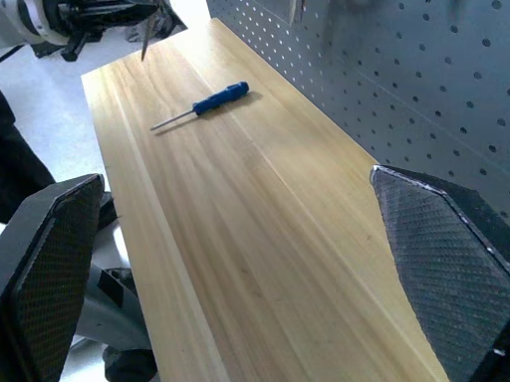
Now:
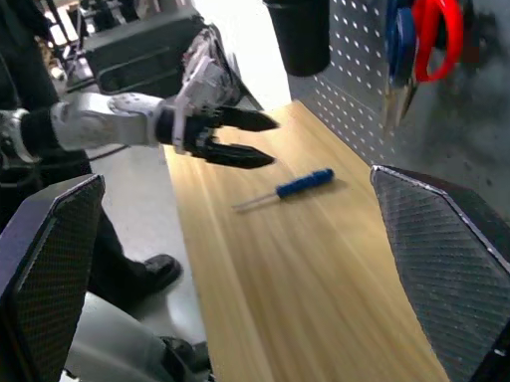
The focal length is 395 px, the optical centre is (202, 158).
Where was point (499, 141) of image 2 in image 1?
[382, 31]
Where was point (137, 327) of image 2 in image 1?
hidden
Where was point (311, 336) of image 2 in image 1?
[224, 237]
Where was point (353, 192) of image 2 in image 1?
[267, 103]
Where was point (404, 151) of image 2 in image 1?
[308, 55]
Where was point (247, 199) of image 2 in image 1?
[165, 119]
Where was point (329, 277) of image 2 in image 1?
[242, 182]
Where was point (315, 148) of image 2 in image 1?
[231, 64]
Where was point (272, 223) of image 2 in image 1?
[189, 139]
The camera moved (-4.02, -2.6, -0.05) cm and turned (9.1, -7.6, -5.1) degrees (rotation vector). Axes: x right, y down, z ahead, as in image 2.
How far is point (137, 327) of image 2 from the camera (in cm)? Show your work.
In image 1: hidden, so can't triangulate
Estimated depth ≈ 53.2 cm
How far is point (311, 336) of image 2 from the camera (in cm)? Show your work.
In image 1: (224, 237)
Lens distortion: small
With the camera's turn undone = (224, 237) rotated by (-9.1, 7.6, 5.1) degrees = (269, 311)
Disparity in x = 269 - 311 = -42 px
Pixels from centre = 269 - 202 = 67 px
Depth = (focal length × move right - pixels from centre × move ahead) / disparity = (395 × (-4.02) - 67 × (-0.05)) / (-42) = (-1587.9 - (-3.35)) / (-42) = -1584.55 / (-42) = 37.7 cm
